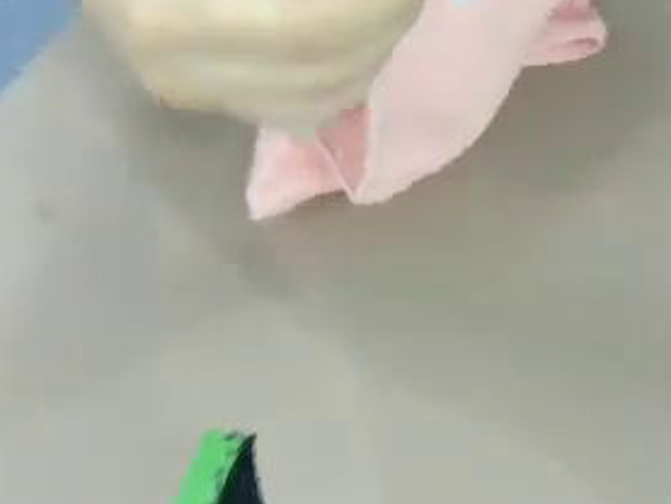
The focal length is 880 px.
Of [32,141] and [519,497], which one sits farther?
[32,141]

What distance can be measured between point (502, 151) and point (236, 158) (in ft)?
0.651

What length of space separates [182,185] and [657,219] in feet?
1.162

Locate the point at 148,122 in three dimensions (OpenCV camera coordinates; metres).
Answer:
(-0.145, -0.097, 0.663)

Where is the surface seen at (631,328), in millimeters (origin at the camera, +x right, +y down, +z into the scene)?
(209, 56, 601)

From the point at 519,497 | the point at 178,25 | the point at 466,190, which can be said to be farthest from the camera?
the point at 466,190

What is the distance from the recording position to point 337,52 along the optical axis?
25.8 cm

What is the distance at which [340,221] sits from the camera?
635mm

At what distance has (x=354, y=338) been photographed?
615mm

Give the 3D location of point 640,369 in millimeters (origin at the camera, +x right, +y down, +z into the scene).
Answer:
(214, 86, 594)

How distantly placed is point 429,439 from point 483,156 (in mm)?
209

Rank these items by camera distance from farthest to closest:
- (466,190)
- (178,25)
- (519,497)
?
1. (466,190)
2. (519,497)
3. (178,25)

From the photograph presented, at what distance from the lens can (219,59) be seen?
10.35 inches

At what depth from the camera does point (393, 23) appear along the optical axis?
0.261 m

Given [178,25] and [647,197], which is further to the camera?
[647,197]

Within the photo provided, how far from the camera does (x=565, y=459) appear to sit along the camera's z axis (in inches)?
23.01

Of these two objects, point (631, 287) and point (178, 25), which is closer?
point (178, 25)

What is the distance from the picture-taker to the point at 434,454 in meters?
0.593

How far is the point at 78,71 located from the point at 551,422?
17.70 inches

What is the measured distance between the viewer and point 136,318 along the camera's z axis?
63.0 cm

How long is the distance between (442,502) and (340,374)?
0.371 feet

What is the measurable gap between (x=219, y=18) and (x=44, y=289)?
442mm

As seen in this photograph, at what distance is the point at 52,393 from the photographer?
623 millimetres
